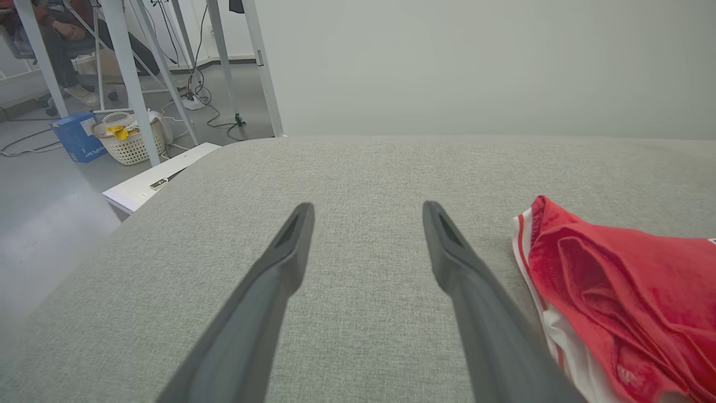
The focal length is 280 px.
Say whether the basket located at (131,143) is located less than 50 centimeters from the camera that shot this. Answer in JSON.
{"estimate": false}
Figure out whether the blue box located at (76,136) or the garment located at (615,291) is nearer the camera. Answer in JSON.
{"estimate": "garment"}
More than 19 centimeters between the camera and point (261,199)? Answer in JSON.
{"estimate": true}
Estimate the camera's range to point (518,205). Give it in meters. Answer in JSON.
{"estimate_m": 0.257}
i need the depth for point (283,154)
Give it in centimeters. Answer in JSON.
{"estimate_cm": 38.7}
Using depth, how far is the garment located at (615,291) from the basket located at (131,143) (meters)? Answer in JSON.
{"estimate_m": 1.502}
